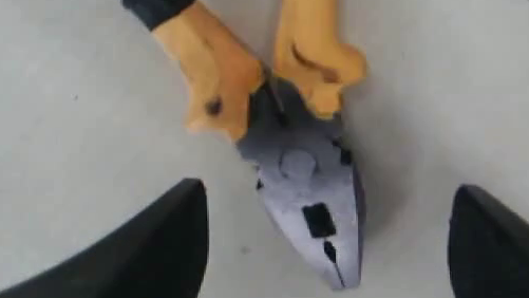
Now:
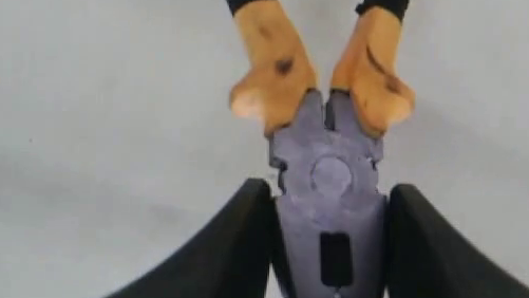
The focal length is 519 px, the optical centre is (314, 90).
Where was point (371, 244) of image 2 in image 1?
moved
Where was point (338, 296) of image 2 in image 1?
moved
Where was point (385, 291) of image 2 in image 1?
on the gripper
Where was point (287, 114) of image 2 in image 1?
moved
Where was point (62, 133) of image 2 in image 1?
out of view
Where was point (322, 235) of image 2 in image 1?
moved
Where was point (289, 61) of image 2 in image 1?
moved
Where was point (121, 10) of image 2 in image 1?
out of view
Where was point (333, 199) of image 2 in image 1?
moved
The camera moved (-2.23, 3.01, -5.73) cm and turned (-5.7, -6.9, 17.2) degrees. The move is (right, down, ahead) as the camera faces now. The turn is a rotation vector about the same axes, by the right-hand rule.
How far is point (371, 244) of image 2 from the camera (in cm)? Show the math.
Match in image 1: it moved, so can't triangulate
Depth by eye ≈ 10.2 cm
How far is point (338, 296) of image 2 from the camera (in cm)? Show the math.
Match in image 1: it moved, so can't triangulate
Depth by eye ≈ 9.9 cm
